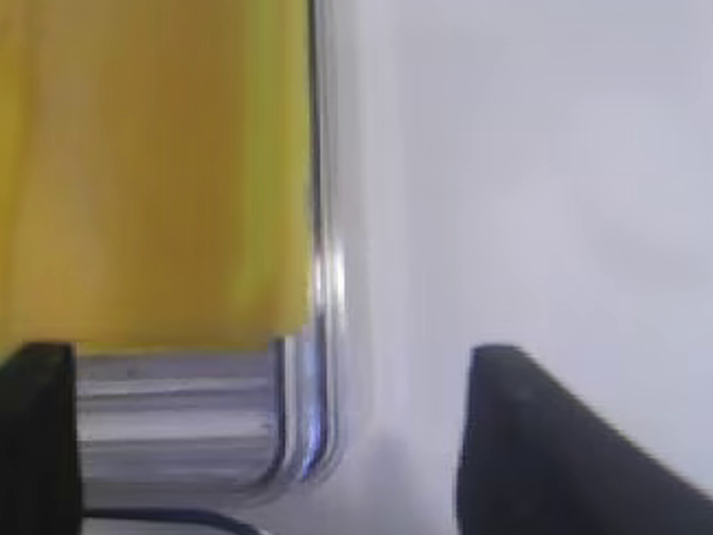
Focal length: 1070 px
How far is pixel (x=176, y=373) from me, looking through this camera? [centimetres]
The estimated depth of pixel (x=176, y=373) from the camera is 22.0 cm.
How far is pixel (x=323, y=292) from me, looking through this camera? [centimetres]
The estimated depth of pixel (x=323, y=292) from the camera is 21.4 cm.
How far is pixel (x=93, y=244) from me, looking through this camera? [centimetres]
The estimated depth of pixel (x=93, y=244) from the camera is 19.5 cm.
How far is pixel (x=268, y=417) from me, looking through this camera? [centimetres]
The estimated depth of pixel (x=268, y=417) from the camera is 21.5 cm.
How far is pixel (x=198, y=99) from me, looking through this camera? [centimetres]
The estimated depth of pixel (x=198, y=99) from the camera is 17.4 cm.
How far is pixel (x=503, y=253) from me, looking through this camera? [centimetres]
The estimated depth of pixel (x=503, y=253) from the camera is 22.0 cm.
